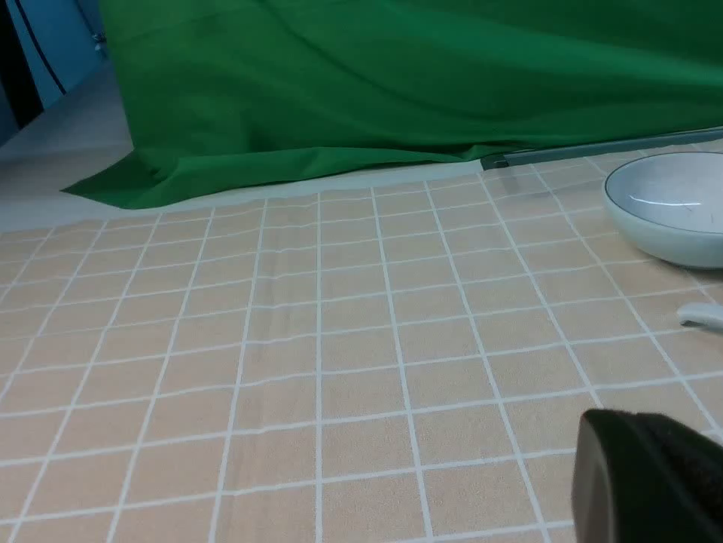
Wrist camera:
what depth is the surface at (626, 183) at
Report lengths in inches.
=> It's 19 inches away.
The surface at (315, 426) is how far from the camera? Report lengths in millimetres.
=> It's about 353 millimetres away.
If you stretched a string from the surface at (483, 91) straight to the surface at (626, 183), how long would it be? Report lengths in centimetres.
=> I get 18 centimetres.
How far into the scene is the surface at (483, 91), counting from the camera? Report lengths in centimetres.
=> The depth is 62 centimetres.
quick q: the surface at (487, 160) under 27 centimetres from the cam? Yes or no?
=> no
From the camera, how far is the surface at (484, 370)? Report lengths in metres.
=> I'd say 0.38 metres.
